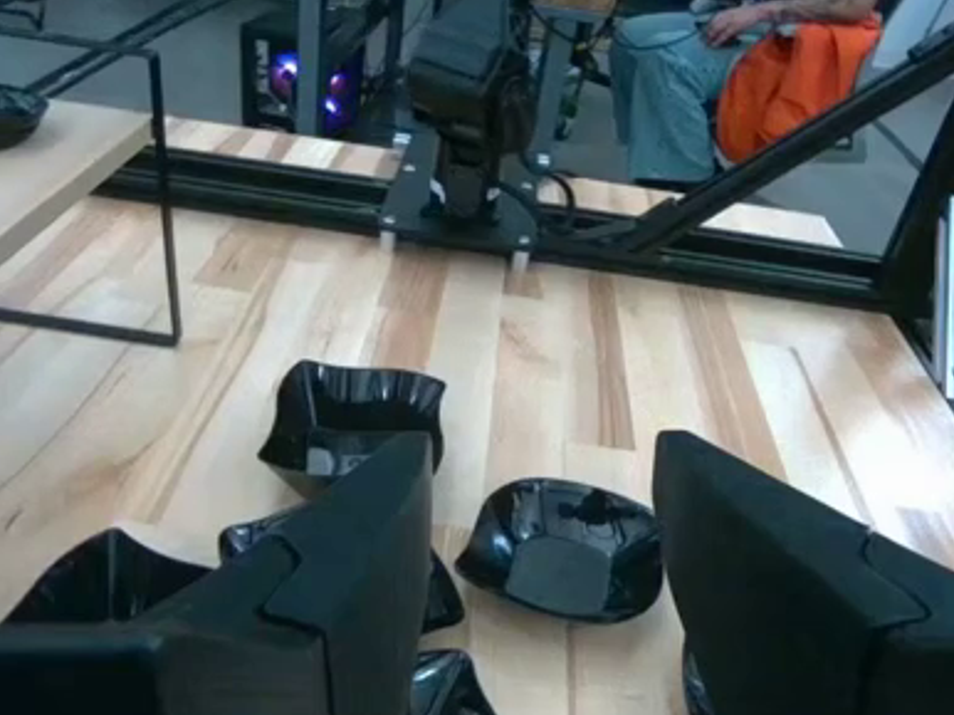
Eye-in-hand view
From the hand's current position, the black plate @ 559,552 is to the right.
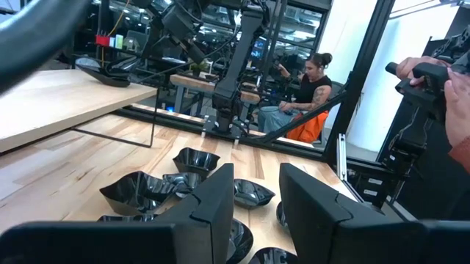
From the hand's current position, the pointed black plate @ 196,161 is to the left.
